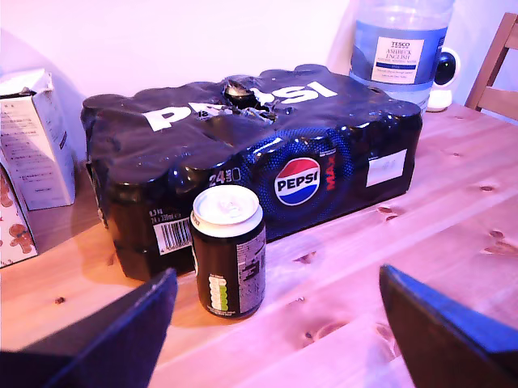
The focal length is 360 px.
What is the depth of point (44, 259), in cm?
40.7
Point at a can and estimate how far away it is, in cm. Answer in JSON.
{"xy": [227, 224], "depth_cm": 28.1}
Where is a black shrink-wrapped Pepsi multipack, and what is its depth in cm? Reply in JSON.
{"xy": [319, 143], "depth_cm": 40.0}
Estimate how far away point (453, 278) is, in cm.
38.5
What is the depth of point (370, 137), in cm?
43.0
